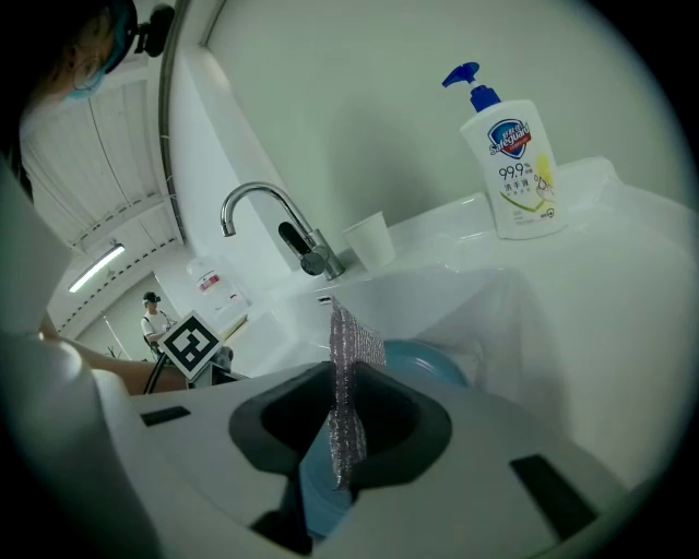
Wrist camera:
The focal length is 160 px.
Prompt: Is the spot at 433,347 in excess of 12 centimetres from the lens? Return a boolean.
Response: True

Prompt: Which lies at a shorter distance from the camera: the spot at 355,419 or the spot at 464,234?
Response: spot at 355,419

Prompt: what depth is the spot at 269,302 at
Use centimetres. Number only.
Response: 55.5

Prompt: Estimate the distance that separates the spot at 203,287 and the spot at 355,419. Use centimetres. Number only.
Response: 152.8

Prompt: Check whether the spot at 203,287 lies at a greater depth than the spot at 435,285. Return a boolean.
Response: True

Prompt: Measure the spot at 435,285 to the spot at 433,347, straight line. Use centimetres. Number only.
Response: 8.4

